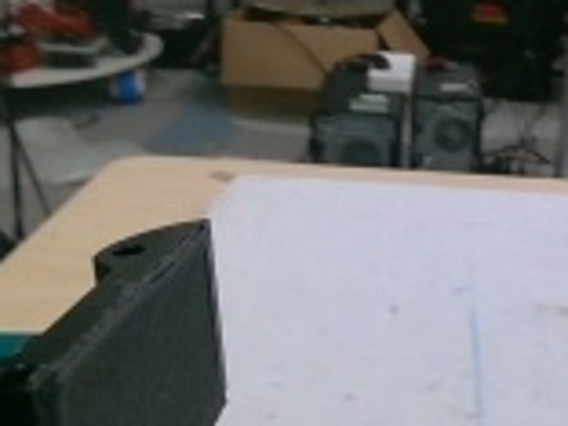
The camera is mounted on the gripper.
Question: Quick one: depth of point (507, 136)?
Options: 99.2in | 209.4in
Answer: 99.2in

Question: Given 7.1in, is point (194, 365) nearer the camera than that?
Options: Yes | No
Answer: Yes

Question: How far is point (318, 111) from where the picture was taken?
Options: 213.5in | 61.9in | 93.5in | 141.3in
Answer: 61.9in

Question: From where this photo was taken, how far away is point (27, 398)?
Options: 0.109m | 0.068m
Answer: 0.068m

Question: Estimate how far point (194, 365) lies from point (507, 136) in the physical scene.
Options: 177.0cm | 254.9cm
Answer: 254.9cm

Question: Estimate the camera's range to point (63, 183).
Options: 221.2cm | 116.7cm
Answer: 221.2cm

